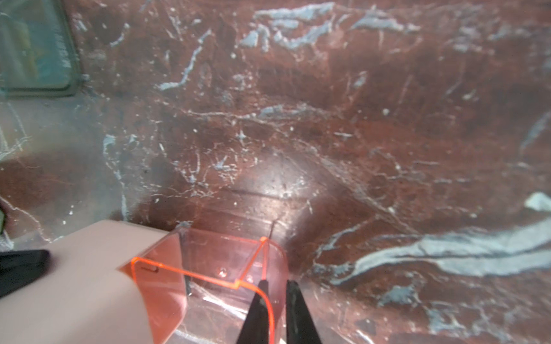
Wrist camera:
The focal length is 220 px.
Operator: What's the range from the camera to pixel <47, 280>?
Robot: 8.3 centimetres
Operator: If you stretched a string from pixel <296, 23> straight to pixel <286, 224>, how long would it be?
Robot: 7.7 centimetres
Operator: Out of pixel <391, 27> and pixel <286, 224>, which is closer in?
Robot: Pixel <391, 27>
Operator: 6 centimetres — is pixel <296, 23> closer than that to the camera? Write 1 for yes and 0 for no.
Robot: 0
